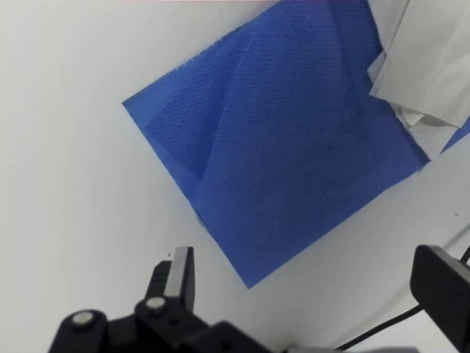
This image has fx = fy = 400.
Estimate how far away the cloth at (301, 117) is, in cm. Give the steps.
True size ≈ 20.5 cm
Endpoints: (184, 196), (366, 74)
Size in the image = √((366 − 184)² + (196 − 74)²) = 219 px
Distance = focal length × true size / size in the image = 400 × 20.5 / 219 = 37.4 cm
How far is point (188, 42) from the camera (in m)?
0.310
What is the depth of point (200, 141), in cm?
34.6
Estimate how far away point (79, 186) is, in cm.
32.9
